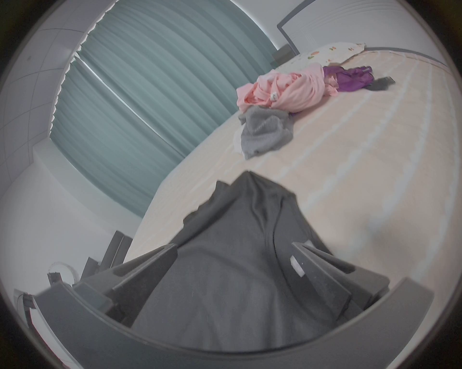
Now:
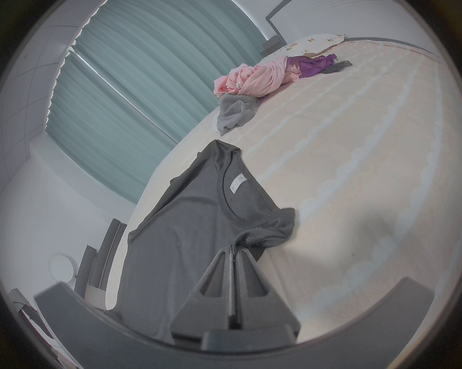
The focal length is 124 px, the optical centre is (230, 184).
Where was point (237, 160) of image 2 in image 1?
[293, 211]
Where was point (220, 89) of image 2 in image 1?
[245, 100]
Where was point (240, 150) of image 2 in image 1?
[294, 196]
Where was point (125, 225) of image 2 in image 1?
[129, 238]
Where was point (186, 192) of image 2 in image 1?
[210, 241]
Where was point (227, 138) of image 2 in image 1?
[260, 167]
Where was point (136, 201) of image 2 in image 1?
[142, 215]
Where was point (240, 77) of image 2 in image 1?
[277, 86]
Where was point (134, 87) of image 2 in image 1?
[140, 97]
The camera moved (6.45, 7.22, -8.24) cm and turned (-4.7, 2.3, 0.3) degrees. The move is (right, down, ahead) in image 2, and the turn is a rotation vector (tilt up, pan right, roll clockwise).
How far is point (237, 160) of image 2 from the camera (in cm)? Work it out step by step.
In image 1: (293, 211)
Lens distortion: too large to triangulate
Depth ≈ 23.7 cm
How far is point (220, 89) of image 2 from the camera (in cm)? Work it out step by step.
In image 1: (245, 100)
Lens distortion: too large to triangulate
Depth ≈ 35.3 cm
